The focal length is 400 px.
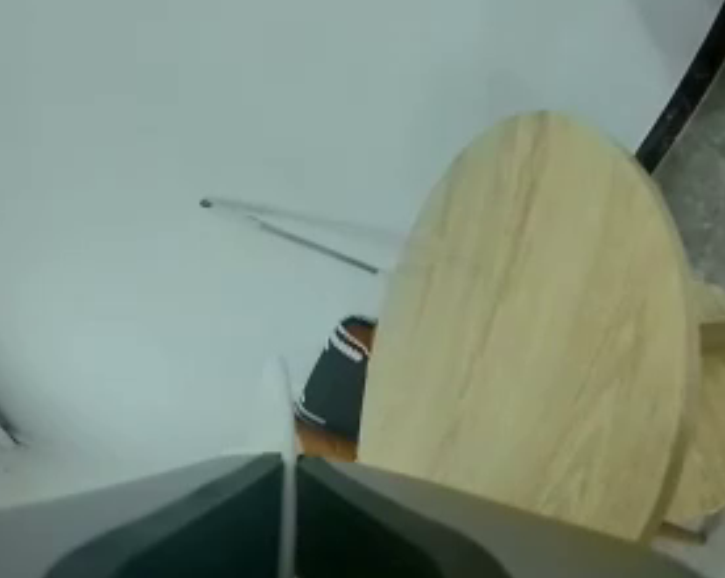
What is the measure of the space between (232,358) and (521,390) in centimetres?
139.1

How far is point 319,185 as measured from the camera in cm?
97.0

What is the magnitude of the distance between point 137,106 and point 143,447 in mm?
2396

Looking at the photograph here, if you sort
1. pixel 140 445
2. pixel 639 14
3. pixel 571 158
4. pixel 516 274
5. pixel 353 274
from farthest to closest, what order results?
1. pixel 140 445
2. pixel 353 274
3. pixel 639 14
4. pixel 516 274
5. pixel 571 158

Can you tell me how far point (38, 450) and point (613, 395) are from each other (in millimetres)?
3663

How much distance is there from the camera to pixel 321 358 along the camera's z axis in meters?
1.477

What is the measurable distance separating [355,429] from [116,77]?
1543 millimetres

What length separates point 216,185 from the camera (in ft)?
3.130

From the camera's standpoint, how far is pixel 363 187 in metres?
0.979

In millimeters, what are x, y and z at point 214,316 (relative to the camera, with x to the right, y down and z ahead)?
(-522, 102, 1341)

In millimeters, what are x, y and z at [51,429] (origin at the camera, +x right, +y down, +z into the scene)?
(-2216, 1071, 2292)

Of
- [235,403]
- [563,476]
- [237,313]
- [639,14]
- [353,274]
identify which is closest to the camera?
[563,476]

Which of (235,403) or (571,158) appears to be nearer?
(571,158)

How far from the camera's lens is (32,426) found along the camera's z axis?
2.284 metres

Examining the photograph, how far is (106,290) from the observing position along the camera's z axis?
123.9 cm

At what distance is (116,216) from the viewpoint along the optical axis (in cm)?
100.8

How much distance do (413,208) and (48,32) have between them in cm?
99.3

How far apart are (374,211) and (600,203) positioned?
2.598 feet

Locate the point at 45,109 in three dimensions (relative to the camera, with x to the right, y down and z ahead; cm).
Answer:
(-78.5, -45.2, 75.0)

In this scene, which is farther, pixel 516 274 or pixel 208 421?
pixel 208 421

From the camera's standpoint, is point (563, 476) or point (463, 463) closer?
point (563, 476)

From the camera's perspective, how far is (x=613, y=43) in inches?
28.27

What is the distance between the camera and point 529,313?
328 mm
